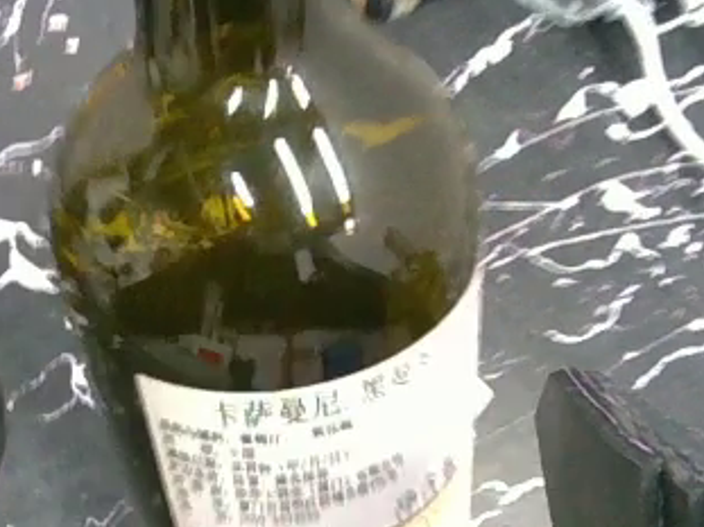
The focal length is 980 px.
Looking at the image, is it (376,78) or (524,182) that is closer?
(376,78)

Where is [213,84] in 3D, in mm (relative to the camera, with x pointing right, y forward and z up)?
(-19, 135, 25)

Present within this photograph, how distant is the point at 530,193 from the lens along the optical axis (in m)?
0.378

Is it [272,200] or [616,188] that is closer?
[272,200]

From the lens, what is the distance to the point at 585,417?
0.419 feet

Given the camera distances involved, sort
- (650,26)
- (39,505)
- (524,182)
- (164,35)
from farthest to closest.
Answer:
(650,26), (524,182), (39,505), (164,35)

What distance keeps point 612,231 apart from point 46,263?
209mm

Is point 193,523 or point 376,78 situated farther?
point 193,523

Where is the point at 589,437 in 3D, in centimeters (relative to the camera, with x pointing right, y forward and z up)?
(3.0, 12.5, -2.2)

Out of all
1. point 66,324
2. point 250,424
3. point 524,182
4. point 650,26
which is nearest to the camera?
point 250,424

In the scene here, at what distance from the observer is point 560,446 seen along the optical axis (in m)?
0.140

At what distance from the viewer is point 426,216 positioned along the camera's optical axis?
0.147 metres

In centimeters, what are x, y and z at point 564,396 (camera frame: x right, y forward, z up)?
(3.0, 13.9, -1.9)

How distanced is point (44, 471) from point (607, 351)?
20.1 centimetres

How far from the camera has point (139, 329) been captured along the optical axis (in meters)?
0.146

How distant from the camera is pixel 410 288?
0.485 ft

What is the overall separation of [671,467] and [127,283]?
0.262ft

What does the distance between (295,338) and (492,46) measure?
283 millimetres

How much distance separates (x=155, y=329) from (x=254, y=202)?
25 millimetres

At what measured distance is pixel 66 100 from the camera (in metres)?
0.366

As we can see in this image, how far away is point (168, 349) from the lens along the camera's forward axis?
146mm

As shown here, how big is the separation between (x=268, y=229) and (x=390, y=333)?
26 millimetres

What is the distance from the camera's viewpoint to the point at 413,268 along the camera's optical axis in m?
0.147
